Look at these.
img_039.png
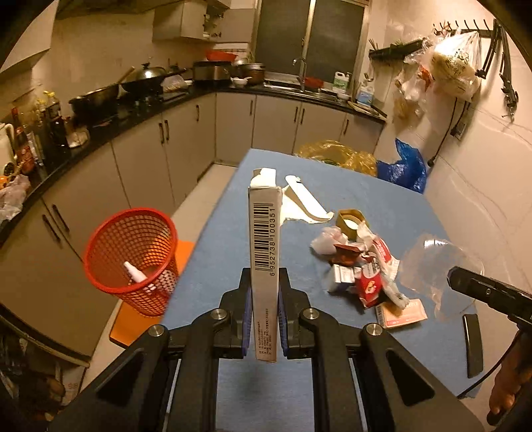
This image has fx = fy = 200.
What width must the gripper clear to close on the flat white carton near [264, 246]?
~1.4 cm.

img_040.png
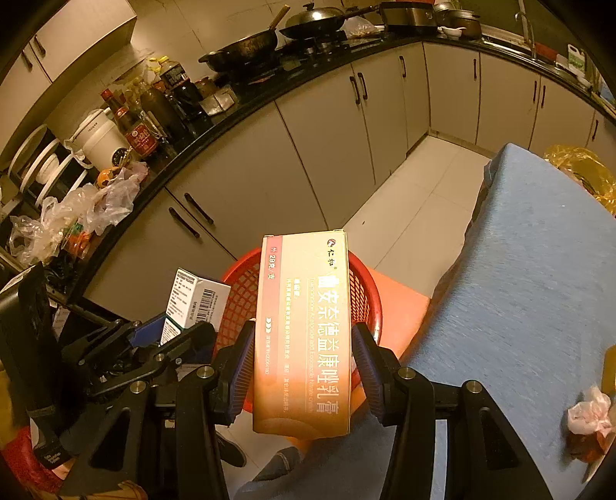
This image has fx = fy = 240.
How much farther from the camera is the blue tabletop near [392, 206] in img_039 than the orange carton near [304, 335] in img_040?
42.3 cm.

